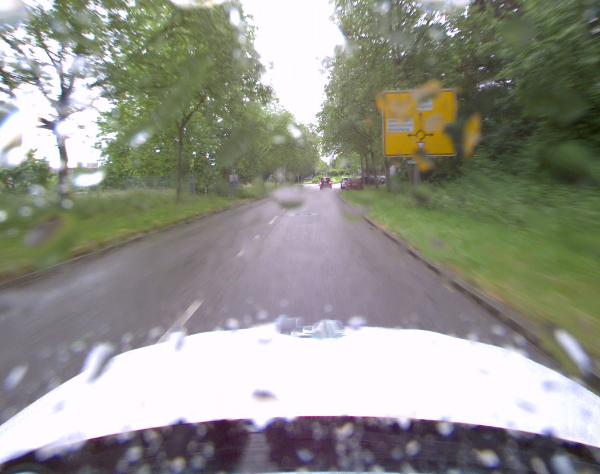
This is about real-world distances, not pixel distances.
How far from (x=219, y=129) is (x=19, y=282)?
28440 mm

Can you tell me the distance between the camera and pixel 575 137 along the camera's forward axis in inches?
464

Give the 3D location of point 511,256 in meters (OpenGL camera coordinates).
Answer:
(3.20, -0.26, -5.98)

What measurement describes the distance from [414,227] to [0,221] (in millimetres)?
10803

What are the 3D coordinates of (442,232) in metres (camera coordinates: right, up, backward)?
(3.06, 0.13, -8.43)

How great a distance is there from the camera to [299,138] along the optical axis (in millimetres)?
51385

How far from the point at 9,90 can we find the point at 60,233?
36.9ft

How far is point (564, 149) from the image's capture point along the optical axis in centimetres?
1095

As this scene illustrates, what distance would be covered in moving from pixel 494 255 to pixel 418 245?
1.68m

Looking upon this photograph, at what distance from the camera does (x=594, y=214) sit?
23.5 ft

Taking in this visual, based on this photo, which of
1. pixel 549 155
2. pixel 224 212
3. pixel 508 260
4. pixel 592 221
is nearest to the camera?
pixel 508 260

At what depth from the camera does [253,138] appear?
32.5 meters

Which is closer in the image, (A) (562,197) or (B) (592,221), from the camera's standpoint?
(B) (592,221)

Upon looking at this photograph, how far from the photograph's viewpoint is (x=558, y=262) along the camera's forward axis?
19.2 ft

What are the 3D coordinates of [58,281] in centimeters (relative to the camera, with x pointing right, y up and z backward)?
(-400, -68, -680)

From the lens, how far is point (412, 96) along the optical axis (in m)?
14.4

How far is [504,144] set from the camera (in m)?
17.0

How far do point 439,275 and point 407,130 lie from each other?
9.85 metres

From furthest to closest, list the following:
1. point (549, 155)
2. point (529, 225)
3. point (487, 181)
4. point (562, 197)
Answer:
point (487, 181) → point (549, 155) → point (562, 197) → point (529, 225)

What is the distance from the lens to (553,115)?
464 inches

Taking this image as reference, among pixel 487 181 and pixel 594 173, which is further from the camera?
pixel 487 181

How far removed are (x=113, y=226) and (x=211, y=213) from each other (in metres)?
7.98
